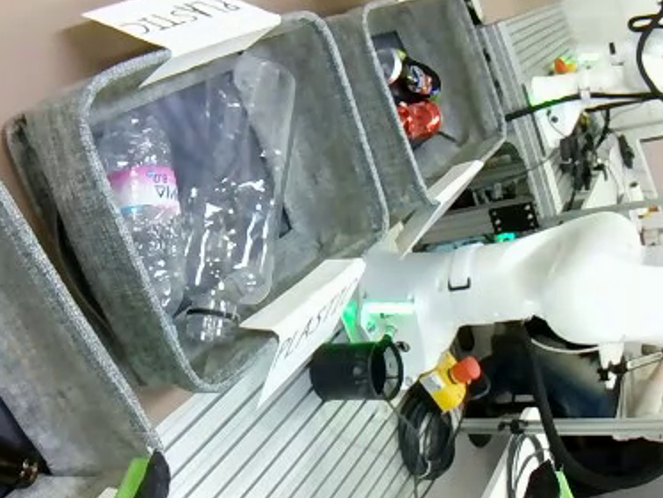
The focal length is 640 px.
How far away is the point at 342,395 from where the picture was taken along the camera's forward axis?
0.86 meters

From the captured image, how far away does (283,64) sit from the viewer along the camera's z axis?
575 millimetres

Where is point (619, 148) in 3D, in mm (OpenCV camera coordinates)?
(1068, -392, 2228)

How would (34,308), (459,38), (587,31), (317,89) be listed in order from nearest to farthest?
(34,308)
(317,89)
(459,38)
(587,31)

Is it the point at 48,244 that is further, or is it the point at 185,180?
the point at 185,180

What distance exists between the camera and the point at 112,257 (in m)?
0.38

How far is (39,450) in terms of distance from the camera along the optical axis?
380 mm

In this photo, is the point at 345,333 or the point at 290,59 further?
the point at 345,333

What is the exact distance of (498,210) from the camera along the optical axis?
2097mm

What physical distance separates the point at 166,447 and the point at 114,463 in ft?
0.96

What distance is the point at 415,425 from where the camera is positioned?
3.344 feet

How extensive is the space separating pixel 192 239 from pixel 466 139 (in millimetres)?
506

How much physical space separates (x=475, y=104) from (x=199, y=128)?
46.2 cm

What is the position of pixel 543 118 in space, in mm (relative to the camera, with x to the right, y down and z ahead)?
(628, -397, 1833)

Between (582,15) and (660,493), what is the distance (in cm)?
202.2

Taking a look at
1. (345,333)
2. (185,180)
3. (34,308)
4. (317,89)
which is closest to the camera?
(34,308)

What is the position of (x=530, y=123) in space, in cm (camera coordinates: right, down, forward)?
(58.9, -37.9, 183.5)

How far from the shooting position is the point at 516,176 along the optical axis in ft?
6.51

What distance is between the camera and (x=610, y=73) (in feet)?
5.51

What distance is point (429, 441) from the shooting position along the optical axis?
3.412 ft

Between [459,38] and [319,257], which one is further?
[459,38]

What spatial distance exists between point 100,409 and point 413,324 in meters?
0.62

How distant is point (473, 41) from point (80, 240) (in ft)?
2.08
